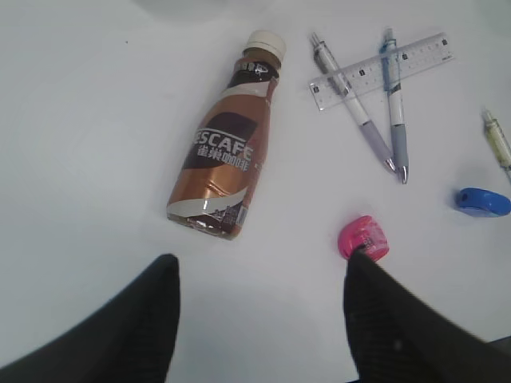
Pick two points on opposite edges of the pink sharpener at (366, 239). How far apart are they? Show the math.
True size ≈ 4.1 cm
Edge pixels: (340, 253), (382, 232)
Size in the image = √((382 − 340)² + (253 − 232)²) = 47 px
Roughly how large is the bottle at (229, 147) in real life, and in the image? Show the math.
True size ≈ 16.5 cm
Edge pixels: (199, 230), (271, 33)
Size in the image = √((271 − 199)² + (230 − 33)²) = 210 px
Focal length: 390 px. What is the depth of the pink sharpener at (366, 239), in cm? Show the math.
Depth = focal length × true size ÷ size in the image = 390 × 4.1 ÷ 47 = 34.0 cm
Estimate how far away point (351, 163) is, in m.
0.364
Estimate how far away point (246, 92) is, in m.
0.295
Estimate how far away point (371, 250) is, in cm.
34.1
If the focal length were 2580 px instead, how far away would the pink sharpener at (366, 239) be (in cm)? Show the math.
Depth = focal length × true size ÷ size in the image = 2580 × 4.1 ÷ 47 = 225.1 cm
